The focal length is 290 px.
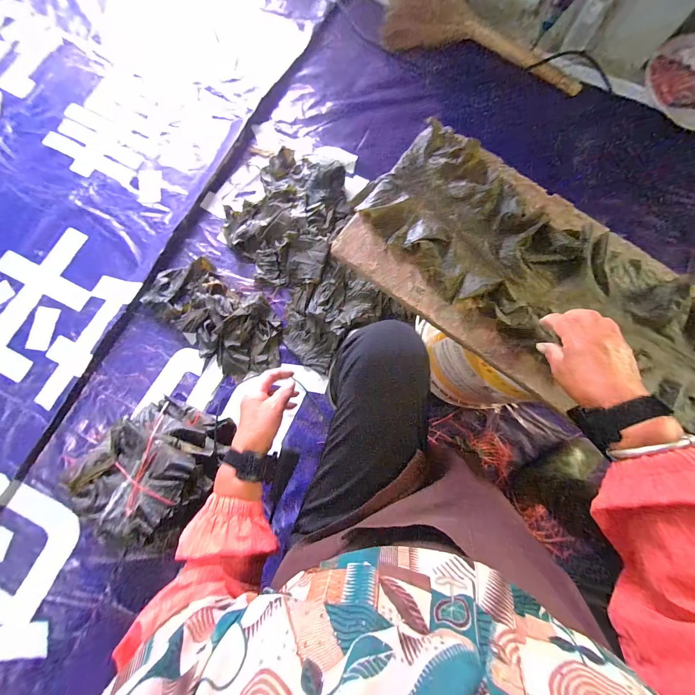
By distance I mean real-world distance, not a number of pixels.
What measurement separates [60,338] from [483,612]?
1100mm

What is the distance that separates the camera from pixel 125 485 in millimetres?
608

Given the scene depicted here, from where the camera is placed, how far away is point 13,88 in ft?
3.105

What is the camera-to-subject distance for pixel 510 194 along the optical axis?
1.511 ft

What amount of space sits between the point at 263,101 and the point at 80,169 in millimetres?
610

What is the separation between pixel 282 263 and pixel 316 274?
109 millimetres

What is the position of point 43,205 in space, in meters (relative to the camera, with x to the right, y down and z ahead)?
(-0.913, -0.427, 0.882)

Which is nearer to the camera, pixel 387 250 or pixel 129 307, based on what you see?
pixel 387 250

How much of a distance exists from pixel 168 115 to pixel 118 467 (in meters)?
1.091

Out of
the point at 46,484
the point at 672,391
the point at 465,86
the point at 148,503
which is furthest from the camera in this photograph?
the point at 465,86

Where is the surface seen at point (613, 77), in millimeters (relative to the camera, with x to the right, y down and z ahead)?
(928, -940, 1024)

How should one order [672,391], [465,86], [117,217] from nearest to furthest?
[672,391], [117,217], [465,86]

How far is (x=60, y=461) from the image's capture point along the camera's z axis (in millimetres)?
759

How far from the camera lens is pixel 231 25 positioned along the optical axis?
1029mm

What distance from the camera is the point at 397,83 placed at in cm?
102.5

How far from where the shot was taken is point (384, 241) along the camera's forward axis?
0.446 meters

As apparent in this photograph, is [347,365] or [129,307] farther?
[129,307]

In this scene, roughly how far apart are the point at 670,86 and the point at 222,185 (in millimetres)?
1535

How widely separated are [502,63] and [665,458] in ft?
4.547

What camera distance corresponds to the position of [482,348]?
423 mm

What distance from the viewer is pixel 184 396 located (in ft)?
2.589

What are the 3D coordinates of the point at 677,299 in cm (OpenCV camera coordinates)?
(49.6, -7.2, 44.3)

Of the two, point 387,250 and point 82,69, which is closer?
point 387,250
